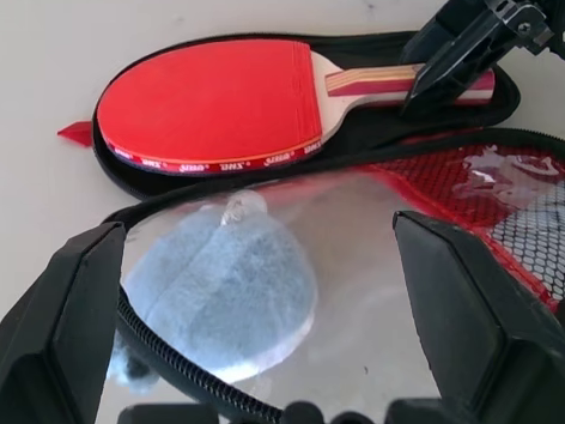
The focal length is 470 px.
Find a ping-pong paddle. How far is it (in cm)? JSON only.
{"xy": [250, 103], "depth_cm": 30.9}
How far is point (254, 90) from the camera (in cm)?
31.6
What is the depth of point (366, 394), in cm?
21.8
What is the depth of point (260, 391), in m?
0.222
